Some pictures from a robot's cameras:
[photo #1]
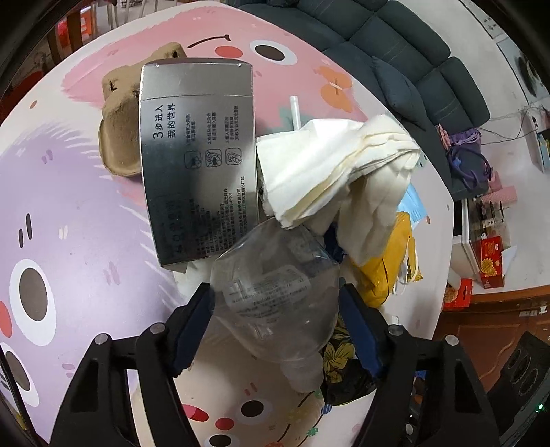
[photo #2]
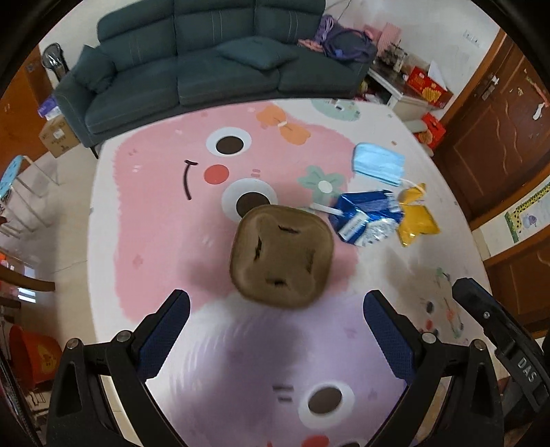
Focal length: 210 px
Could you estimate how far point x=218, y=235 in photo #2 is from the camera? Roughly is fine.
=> around 9 inches
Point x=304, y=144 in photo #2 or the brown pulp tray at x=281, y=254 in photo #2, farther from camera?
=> point x=304, y=144 in photo #2
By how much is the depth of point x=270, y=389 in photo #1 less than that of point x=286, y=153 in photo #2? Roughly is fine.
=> 7 inches
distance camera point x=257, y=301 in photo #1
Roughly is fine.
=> around 4 inches
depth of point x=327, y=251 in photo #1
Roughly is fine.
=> around 4 inches
